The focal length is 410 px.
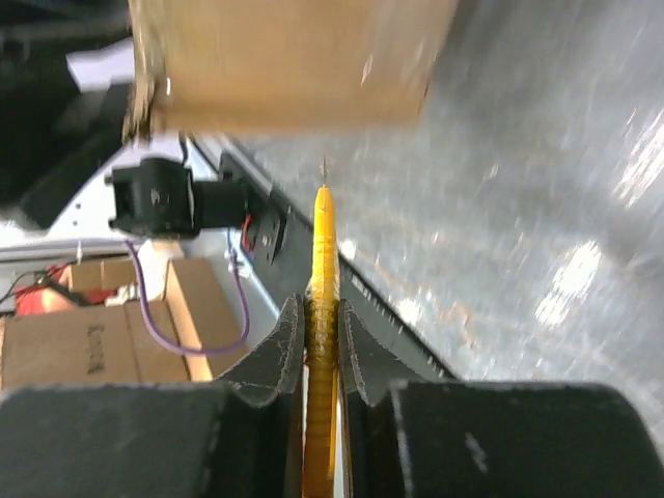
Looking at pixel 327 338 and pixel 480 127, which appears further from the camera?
pixel 480 127

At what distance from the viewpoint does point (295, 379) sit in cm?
7.8

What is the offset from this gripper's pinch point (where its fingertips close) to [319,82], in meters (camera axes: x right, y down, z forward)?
(-0.003, -0.096, 0.033)

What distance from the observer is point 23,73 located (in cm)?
16.6

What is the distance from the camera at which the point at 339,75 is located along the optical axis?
18.2 centimetres

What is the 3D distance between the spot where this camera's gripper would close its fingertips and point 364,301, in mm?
192

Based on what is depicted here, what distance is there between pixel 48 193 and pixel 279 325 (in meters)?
0.150

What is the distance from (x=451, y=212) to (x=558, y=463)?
23.9 centimetres

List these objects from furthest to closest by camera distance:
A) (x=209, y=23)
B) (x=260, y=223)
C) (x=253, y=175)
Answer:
1. (x=253, y=175)
2. (x=260, y=223)
3. (x=209, y=23)

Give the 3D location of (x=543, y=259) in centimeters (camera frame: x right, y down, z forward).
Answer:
(11.2, 0.5, 21.1)

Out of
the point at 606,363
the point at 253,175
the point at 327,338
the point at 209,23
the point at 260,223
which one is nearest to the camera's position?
the point at 327,338

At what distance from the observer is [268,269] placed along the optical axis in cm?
47.7

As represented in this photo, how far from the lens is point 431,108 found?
266 millimetres

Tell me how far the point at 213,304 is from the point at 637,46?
549 millimetres

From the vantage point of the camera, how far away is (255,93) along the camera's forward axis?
180 millimetres

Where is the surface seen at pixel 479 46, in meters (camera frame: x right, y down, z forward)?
(0.086, -0.118, 0.232)

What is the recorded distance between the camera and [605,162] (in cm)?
18.4

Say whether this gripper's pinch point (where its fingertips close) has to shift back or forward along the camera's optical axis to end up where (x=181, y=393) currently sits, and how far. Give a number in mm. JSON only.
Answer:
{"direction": "back", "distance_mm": 115}

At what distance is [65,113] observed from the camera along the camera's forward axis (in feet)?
0.713

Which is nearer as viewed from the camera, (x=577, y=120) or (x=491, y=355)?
(x=577, y=120)

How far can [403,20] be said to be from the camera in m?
0.171

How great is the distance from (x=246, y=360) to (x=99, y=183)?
0.389m

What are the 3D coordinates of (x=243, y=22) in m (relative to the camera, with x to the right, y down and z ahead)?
(-0.034, -0.089, 0.157)

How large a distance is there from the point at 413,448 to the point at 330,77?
17.7 cm

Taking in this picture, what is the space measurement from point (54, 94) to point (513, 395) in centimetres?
25.5

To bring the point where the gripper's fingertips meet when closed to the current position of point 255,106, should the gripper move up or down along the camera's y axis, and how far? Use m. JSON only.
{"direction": "up", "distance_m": 0.086}
